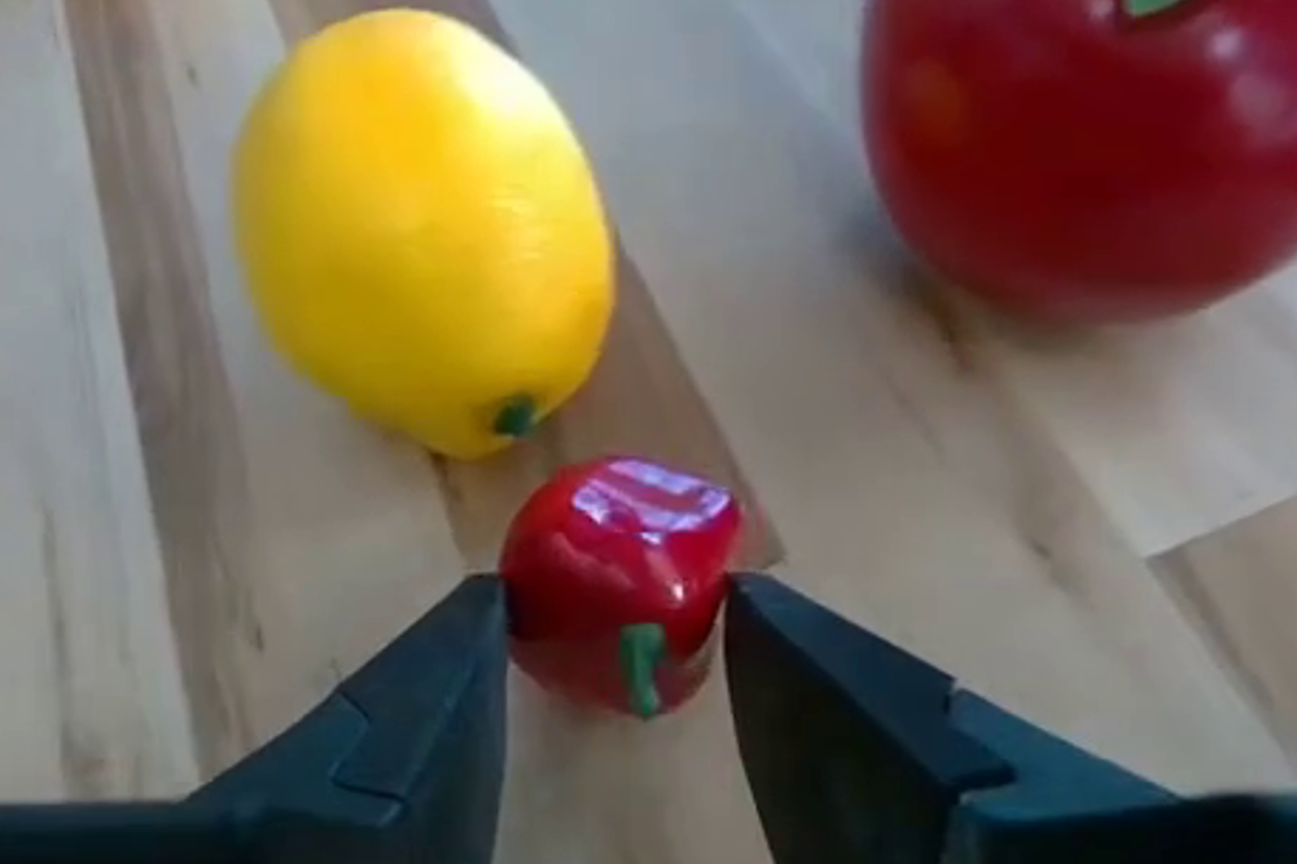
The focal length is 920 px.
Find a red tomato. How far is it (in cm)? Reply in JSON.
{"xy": [1125, 120], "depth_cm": 10.1}
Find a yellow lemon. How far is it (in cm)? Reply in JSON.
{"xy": [423, 225], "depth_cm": 11.4}
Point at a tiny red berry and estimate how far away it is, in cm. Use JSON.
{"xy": [615, 582], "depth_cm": 10.5}
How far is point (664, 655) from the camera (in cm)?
10.6
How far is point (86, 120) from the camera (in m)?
0.190
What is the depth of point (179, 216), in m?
0.175
